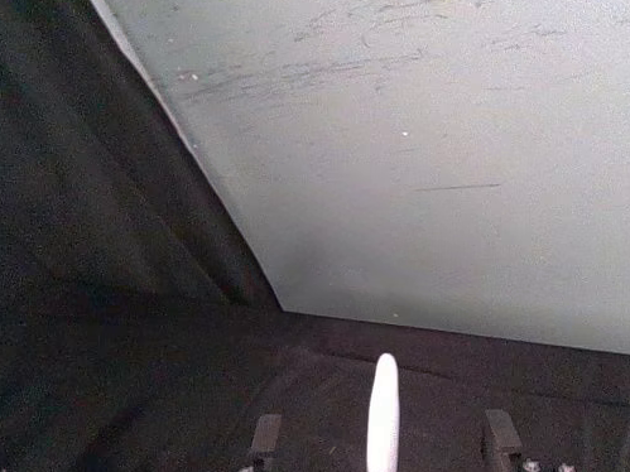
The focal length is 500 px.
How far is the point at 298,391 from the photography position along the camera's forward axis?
0.429 metres

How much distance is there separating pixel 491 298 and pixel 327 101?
407mm

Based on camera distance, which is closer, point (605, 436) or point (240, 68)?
point (605, 436)

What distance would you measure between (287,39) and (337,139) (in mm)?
155

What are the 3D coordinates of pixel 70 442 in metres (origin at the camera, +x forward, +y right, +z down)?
(0.498, -0.240, 0.203)

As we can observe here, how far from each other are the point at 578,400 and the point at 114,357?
0.488 metres

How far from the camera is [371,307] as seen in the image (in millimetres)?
965

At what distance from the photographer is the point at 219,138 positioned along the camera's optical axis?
2.859 feet

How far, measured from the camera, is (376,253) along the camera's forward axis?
85.8cm

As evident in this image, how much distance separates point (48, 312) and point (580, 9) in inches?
31.14

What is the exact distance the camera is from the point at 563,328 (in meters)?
0.759

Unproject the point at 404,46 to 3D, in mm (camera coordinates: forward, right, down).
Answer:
(596, 109, -229)

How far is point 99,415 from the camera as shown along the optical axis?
512mm

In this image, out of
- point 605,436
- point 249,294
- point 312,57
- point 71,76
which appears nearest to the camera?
point 605,436

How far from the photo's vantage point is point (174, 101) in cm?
86.7

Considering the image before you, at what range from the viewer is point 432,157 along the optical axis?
0.678 meters

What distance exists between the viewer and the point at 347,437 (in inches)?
14.91

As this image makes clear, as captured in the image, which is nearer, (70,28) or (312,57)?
(312,57)

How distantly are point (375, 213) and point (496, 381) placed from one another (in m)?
0.469

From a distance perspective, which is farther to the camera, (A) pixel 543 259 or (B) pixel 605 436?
(A) pixel 543 259

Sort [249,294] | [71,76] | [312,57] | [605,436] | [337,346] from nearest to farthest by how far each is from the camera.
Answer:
[605,436] < [337,346] < [312,57] < [71,76] < [249,294]

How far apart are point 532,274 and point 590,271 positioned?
8.1cm

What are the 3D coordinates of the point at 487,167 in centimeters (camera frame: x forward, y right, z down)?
(64.5, 22.9, -9.1)
